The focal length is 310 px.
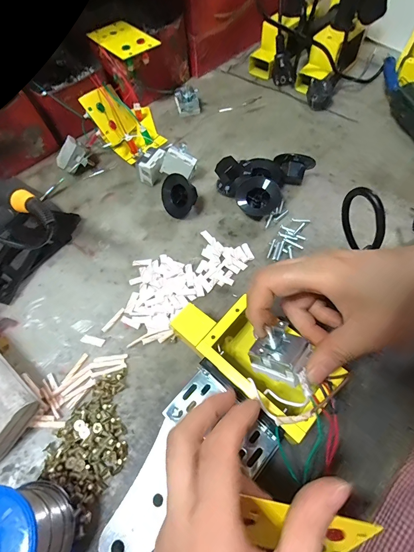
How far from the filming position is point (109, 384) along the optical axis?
269 millimetres

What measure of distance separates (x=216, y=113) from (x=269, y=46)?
0.158 metres

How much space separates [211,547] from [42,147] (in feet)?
1.514

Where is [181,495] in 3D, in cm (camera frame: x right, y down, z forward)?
(-1.2, 10.7, 15.3)

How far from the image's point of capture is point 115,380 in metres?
0.270

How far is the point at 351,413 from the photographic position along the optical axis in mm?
252

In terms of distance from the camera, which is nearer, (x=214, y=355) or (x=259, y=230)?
(x=214, y=355)

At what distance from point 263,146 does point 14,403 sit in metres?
0.399

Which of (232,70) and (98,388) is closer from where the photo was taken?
(98,388)

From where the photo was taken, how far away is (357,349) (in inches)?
7.81

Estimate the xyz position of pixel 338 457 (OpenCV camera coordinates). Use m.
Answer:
(0.099, 0.137, 0.237)

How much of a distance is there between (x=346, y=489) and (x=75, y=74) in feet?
1.914

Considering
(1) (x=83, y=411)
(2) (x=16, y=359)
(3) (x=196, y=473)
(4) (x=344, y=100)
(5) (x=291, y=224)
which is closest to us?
(3) (x=196, y=473)

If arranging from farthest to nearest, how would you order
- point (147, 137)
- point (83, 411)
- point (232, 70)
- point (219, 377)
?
point (232, 70), point (147, 137), point (83, 411), point (219, 377)

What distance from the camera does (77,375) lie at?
276mm

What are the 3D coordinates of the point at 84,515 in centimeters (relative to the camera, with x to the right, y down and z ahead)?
(-8.7, 17.0, 22.2)

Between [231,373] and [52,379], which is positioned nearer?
[231,373]

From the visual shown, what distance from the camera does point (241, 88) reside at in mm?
499

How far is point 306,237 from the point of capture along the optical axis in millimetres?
346

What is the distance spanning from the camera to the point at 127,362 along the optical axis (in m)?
0.282

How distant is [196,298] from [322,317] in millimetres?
122

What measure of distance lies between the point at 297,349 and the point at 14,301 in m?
0.280

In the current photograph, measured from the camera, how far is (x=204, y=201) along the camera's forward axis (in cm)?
37.9
